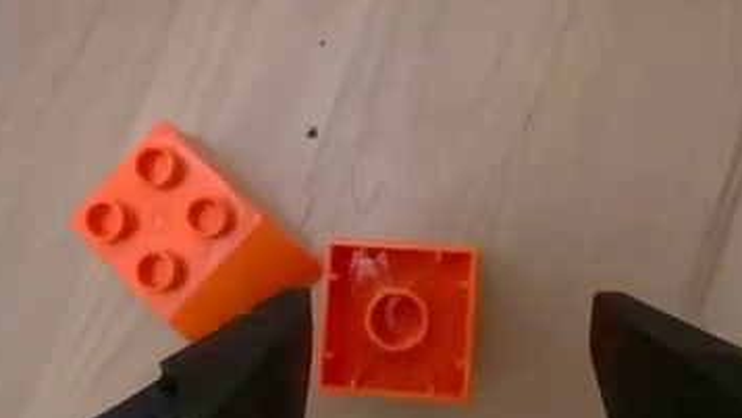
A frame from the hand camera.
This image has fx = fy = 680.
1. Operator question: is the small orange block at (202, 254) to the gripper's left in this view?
yes
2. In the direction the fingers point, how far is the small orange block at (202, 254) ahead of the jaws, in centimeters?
3.7 centimeters
